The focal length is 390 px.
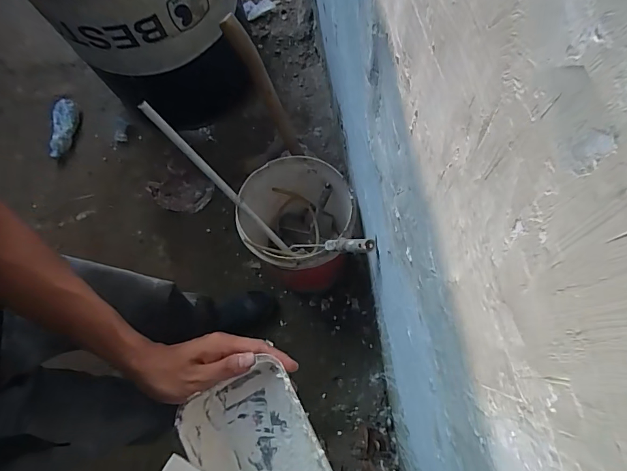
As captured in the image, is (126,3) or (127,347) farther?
(126,3)

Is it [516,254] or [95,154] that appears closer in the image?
[516,254]

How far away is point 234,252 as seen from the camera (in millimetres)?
1455

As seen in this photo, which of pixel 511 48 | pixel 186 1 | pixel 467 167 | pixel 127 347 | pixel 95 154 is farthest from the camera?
pixel 95 154

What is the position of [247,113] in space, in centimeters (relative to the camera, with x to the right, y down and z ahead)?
(-24.8, -47.0, 155.1)

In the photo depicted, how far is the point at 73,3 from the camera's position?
42.09 inches

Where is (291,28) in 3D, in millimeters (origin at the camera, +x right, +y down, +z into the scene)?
(-93, -919, 1766)

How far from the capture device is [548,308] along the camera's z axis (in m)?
0.176

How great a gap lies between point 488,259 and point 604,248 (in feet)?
0.347

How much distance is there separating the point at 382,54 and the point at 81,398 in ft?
2.454

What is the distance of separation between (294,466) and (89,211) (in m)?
1.494

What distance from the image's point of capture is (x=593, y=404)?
0.154 meters

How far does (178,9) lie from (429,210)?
3.742 ft

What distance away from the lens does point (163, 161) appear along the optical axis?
1603 mm

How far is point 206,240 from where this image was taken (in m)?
1.489

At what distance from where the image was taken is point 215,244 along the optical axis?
4.848ft

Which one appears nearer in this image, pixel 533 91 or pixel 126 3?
pixel 533 91

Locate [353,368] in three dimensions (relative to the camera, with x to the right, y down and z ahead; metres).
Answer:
(0.135, 0.440, 1.294)

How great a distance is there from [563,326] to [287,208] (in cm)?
121.8

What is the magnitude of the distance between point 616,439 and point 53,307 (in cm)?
44.4

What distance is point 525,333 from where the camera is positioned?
8.13 inches

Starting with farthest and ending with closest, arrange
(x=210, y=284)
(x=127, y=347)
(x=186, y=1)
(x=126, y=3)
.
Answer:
(x=210, y=284)
(x=186, y=1)
(x=126, y=3)
(x=127, y=347)

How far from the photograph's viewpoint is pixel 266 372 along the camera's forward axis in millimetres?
425
